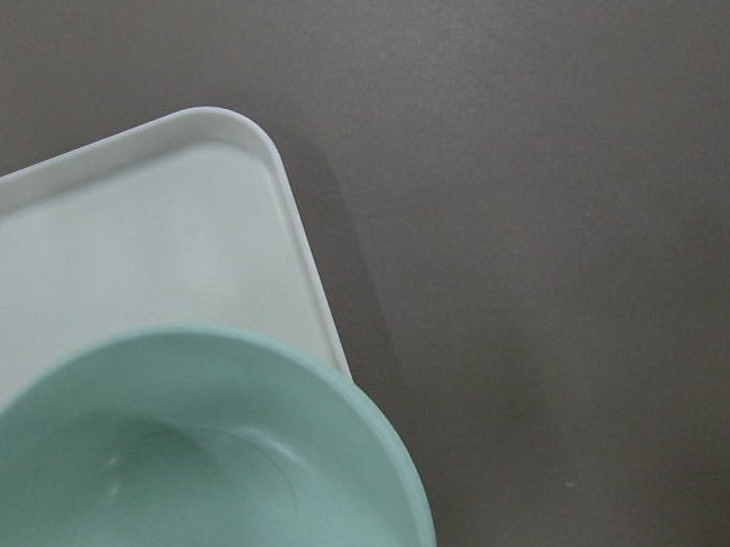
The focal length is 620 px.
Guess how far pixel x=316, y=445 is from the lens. ~8.3 in
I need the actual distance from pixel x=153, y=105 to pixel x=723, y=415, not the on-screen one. ~10.2 in
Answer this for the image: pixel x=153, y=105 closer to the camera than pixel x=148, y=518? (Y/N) N
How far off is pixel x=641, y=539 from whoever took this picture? ~8.7 in
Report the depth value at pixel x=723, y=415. ~8.8 in
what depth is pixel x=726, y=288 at ~9.1 in
